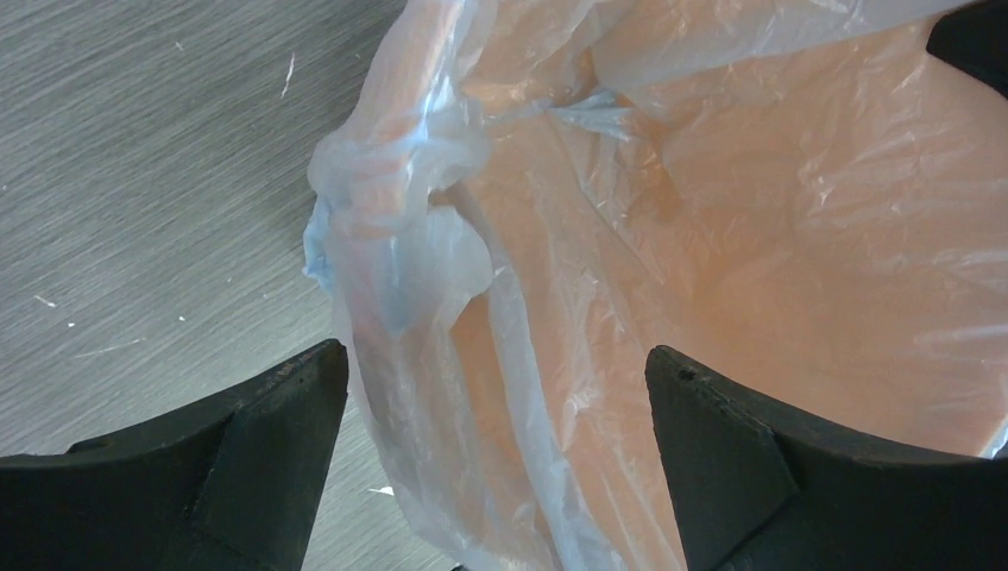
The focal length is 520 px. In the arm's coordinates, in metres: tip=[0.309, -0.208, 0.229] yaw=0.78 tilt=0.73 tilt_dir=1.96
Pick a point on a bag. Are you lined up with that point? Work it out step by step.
Bag: at (621, 177)
Where the gripper would land if lowered straight down: (397, 253)
Offset right in the picture ≈ 0.156 m
Offset up in the picture ≈ 0.051 m
Picture right, in the arm's axes = (cos(yaw), sin(yaw)) = (cos(0.78), sin(0.78)) = (0.711, 0.703)
Picture up, in the arm's axes = (-sin(yaw), cos(yaw)) = (-0.703, 0.711)
Move = offset right * picture right + offset up * picture up = 0.156 * (0.711, 0.703) + 0.051 * (-0.703, 0.711) = (0.075, 0.146) m
Goal = tip + move = (0.309, -0.208) + (0.075, 0.146) = (0.384, -0.062) m
Length of the move = sqrt(0.075^2 + 0.146^2) = 0.164 m
Lined up (within 0.02 m)? 0.164 >= 0.02, so no
